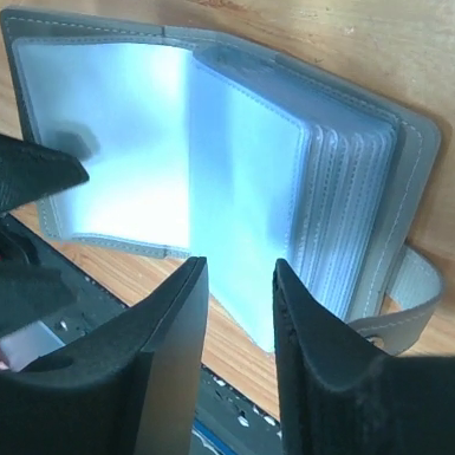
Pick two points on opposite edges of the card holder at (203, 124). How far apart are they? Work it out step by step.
True size: about 16.1 cm
Edges: (15, 88), (438, 272)
Apparent size = sqrt((438 - 15)^2 + (272 - 88)^2) = 461 px
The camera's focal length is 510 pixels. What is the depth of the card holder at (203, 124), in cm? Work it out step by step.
Distance = focal length * true size / apparent size = 510 * 16.1 / 461 = 17.8 cm
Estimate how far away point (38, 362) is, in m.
0.075
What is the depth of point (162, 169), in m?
0.200
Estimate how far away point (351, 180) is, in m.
0.139
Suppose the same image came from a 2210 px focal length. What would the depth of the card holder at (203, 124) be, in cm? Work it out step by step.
Distance = focal length * true size / apparent size = 2210 * 16.1 / 461 = 77.2 cm
